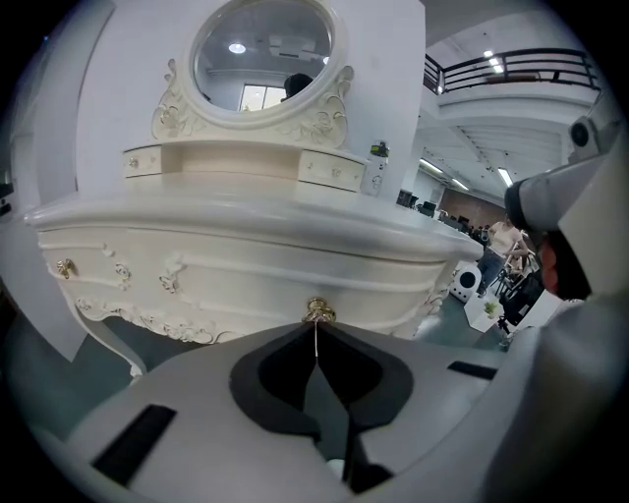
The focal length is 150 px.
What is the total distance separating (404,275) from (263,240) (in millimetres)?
136

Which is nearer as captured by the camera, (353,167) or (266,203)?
(266,203)

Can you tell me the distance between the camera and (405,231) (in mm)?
108

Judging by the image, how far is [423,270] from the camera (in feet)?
0.428

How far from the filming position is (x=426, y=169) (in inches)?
144.98

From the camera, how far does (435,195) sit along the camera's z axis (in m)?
4.141

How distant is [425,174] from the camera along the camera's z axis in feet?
12.323

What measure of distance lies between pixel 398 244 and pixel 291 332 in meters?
0.101

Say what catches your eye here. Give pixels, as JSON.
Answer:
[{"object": "gold knob", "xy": [316, 311]}]

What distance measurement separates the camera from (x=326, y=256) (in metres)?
0.116

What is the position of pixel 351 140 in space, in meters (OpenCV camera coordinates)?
(0.120, -0.370, 0.421)

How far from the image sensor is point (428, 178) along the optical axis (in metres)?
3.843

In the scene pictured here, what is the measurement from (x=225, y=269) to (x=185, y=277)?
0.052 m

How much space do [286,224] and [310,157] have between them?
0.304 m

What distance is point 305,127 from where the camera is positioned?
0.362 m

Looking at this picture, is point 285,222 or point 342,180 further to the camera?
point 342,180

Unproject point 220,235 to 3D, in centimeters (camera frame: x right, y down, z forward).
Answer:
(-7.1, -1.2, 10.0)

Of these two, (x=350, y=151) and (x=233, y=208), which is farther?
(x=350, y=151)
